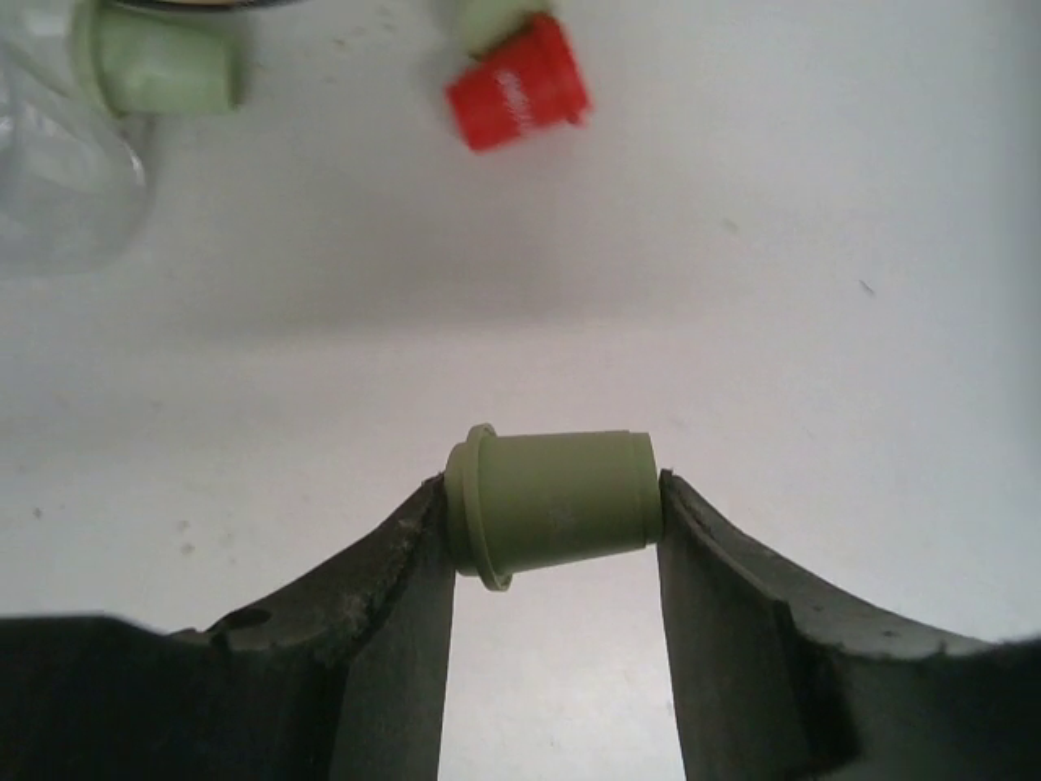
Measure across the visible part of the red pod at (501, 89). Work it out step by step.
Real span: about 4.1 cm
Edges: (453, 108), (575, 62)
Apparent span = sqrt((575 - 453)^2 + (108 - 62)^2) = 130 px
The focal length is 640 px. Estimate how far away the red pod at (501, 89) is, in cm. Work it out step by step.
Depth = focal length * real span / apparent span = 640 * 4.1 / 130 = 20.2 cm
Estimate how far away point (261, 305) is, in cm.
22.6
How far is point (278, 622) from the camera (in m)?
0.071
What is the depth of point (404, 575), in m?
0.089
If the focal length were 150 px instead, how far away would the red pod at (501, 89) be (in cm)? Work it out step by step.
Depth = focal length * real span / apparent span = 150 * 4.1 / 130 = 4.7 cm
